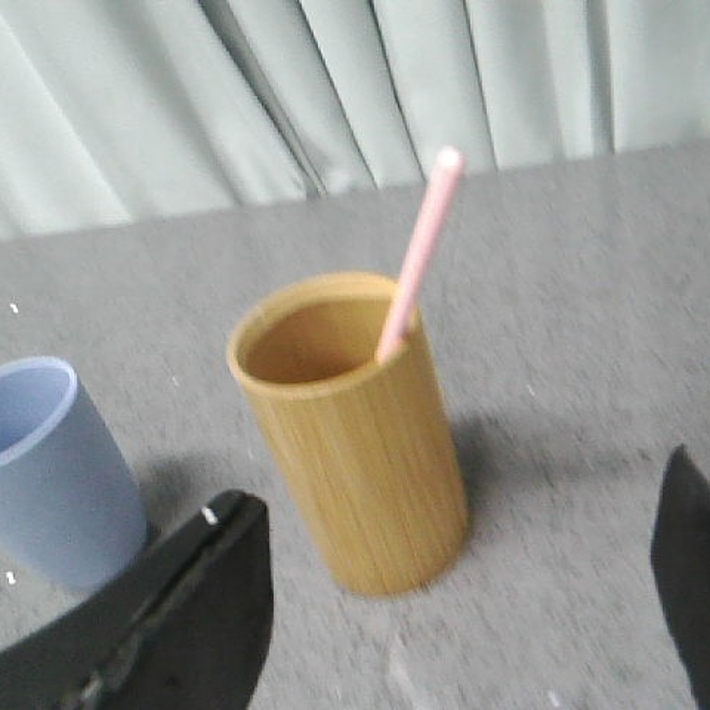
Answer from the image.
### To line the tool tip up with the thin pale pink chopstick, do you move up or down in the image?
up

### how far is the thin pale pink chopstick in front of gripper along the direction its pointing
~147 millimeters

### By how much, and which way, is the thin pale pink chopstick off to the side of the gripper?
12 millimeters left

